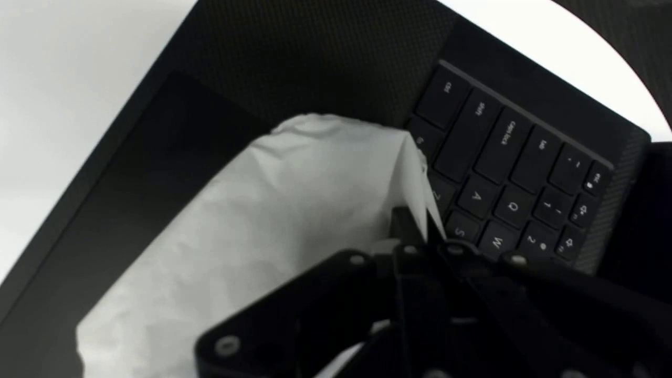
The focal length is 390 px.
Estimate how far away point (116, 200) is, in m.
0.159
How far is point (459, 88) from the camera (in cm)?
18.6
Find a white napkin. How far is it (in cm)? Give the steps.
Position in the image: (263, 209)
Edges: (76, 343), (417, 148)
Apparent size = √((417 − 76)² + (343 − 148)²) = 393 px
Physical size ≈ 15.6 cm
Depth = focal length × physical size / apparent size = 390 × 15.6 / 393 = 15.5 cm
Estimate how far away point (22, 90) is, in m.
0.160
